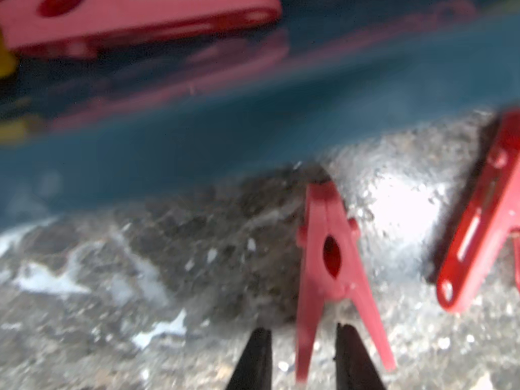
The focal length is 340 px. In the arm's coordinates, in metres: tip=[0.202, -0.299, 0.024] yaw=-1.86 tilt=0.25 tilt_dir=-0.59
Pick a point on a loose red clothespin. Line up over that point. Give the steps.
Loose red clothespin: at (329, 273)
Where the gripper would land: (299, 340)
Gap right in the image: about 0.008 m
Gap up in the image: about 0.022 m
Image right, in the arm's axes = (cos(yaw), sin(yaw)) = (cos(-1.86), sin(-1.86)) = (-0.285, -0.958)
Image up, in the arm's axes = (-sin(yaw), cos(yaw)) = (0.958, -0.285)
Move = gap right * image right + gap up * image up = 0.008 * (-0.285, -0.958) + 0.022 * (0.958, -0.285) = (0.019, -0.014) m
New position = tip + move = (0.202, -0.299) + (0.019, -0.014) = (0.221, -0.313) m
Distance to move = sqrt(0.019^2 + (-0.014)^2) = 0.024 m
Lined up to begin with (within 0.02 m)? 0.024 >= 0.02, so no
